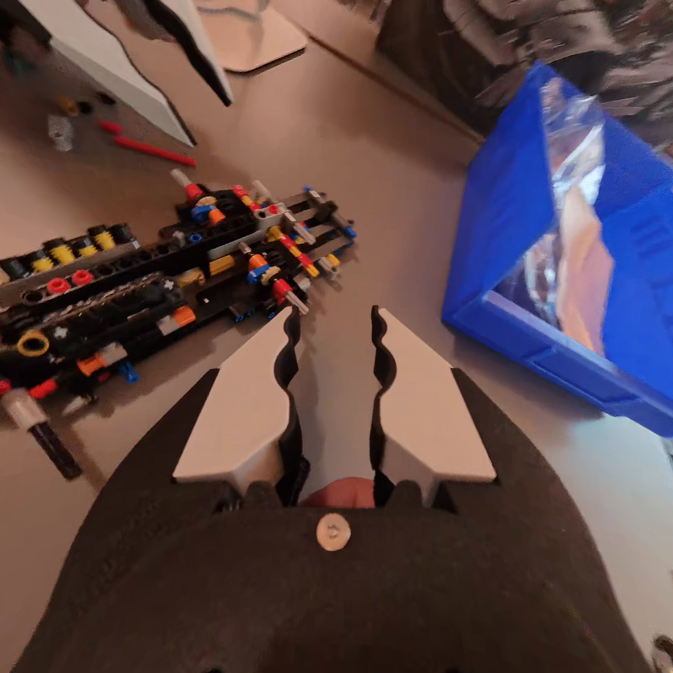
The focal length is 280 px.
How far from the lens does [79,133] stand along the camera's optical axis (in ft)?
0.591

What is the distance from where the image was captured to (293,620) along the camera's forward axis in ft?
0.131

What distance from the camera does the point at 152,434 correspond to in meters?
0.071

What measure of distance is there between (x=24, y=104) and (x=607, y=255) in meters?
0.511

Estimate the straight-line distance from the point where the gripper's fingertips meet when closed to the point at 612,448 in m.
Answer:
0.270

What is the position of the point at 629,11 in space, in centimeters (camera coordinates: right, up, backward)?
(29.8, 33.0, -28.7)

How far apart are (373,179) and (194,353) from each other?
23.6 centimetres

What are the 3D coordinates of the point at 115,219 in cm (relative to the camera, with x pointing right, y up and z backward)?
(-12.9, 6.8, -16.4)

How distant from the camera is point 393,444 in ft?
0.226

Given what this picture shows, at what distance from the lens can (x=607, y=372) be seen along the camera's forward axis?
18.7 cm

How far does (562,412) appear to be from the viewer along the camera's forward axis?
23.5 cm

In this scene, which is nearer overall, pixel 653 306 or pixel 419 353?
pixel 419 353

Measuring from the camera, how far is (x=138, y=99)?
153 millimetres

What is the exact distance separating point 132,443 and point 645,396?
12.15 inches

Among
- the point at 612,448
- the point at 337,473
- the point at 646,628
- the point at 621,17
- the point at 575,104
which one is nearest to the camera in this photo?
the point at 337,473

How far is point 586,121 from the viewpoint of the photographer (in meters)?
0.252

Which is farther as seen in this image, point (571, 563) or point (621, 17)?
point (621, 17)

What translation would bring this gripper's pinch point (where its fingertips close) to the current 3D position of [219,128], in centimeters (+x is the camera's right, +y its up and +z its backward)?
(-9.5, 15.3, -7.6)

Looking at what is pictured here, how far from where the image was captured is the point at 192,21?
0.156 meters

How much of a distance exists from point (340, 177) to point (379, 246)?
7.9 cm

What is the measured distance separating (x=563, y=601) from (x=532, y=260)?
186mm

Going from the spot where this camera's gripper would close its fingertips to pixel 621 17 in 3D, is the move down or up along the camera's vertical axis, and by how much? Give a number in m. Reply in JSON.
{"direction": "up", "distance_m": 0.314}

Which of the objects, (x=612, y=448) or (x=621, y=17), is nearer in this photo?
(x=612, y=448)

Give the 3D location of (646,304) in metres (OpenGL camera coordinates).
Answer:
(0.298, 0.031, -0.271)

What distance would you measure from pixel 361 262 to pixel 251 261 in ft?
0.319

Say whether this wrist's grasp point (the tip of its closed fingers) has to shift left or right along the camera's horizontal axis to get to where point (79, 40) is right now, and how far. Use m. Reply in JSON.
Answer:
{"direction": "left", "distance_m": 0.121}

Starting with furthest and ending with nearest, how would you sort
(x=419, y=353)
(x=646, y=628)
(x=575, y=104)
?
(x=575, y=104), (x=646, y=628), (x=419, y=353)
